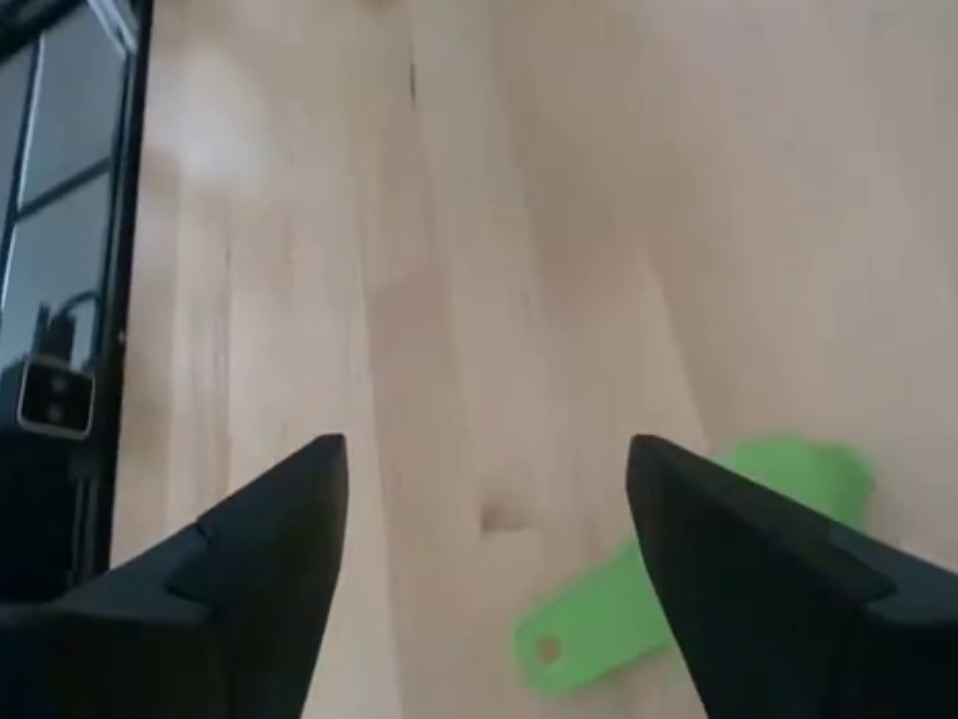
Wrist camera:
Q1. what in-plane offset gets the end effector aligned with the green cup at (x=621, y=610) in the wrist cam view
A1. 0.056 m to the right, then 0.116 m down

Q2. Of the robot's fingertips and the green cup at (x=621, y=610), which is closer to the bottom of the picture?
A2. the green cup at (x=621, y=610)

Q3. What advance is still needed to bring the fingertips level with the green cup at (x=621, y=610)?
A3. ~0.094 m

